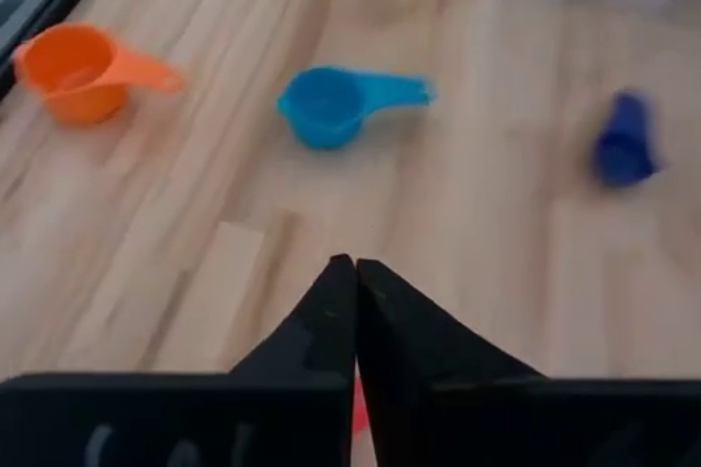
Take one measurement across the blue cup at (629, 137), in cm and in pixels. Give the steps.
True size ~ 4.6 cm
Edges: (596, 142), (649, 135)
Apparent size = sqrt((649 - 596)**2 + (142 - 135)**2) = 53 px
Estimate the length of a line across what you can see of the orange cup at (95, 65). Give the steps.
True size ~ 9.0 cm
Edges: (79, 24), (114, 113)
Apparent size = sqrt((114 - 79)**2 + (113 - 24)**2) = 96 px
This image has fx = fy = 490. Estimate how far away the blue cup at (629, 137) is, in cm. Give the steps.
Depth = focal length * true size / apparent size = 490 * 4.6 / 53 = 42.5 cm
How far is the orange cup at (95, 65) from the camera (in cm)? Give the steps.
Depth = focal length * true size / apparent size = 490 * 9.0 / 96 = 45.9 cm
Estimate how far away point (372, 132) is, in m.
0.468
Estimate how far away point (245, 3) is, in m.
0.553
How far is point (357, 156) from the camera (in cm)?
45.4
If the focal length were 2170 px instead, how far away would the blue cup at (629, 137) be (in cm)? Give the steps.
Depth = focal length * true size / apparent size = 2170 * 4.6 / 53 = 188.3 cm
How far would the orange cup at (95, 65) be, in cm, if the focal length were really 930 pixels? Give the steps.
Depth = focal length * true size / apparent size = 930 * 9.0 / 96 = 87.2 cm
